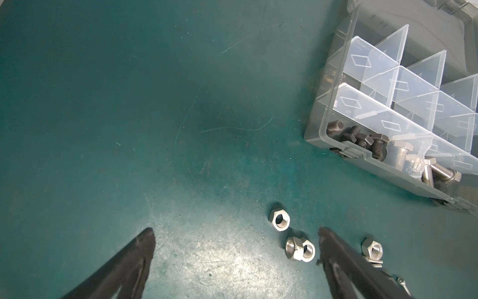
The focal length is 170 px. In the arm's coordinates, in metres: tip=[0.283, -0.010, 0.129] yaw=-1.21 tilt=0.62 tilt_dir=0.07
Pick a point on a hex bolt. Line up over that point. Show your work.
Hex bolt: at (381, 139)
Going straight down, the gripper lands at: (215, 200)
Error right in the image ≈ 0.242 m
Error up in the image ≈ 0.074 m
Image right, in the arm's axes = (cos(yaw), sin(yaw)) = (cos(-1.21), sin(-1.21)) = (0.353, -0.936)
Image up, in the arm's axes = (-sin(yaw), cos(yaw)) = (0.936, 0.353)
Move = error right × image right + error up × image up = 0.242 × (0.353, -0.936) + 0.074 × (0.936, 0.353) = (0.155, -0.200) m
Goal = tip + move = (0.283, -0.010) + (0.155, -0.200) = (0.438, -0.210) m
Distance to move = √(0.155² + (-0.200)²) = 0.253 m
Lined up to begin with (within 0.02 m)? 0.253 ≥ 0.02, so no
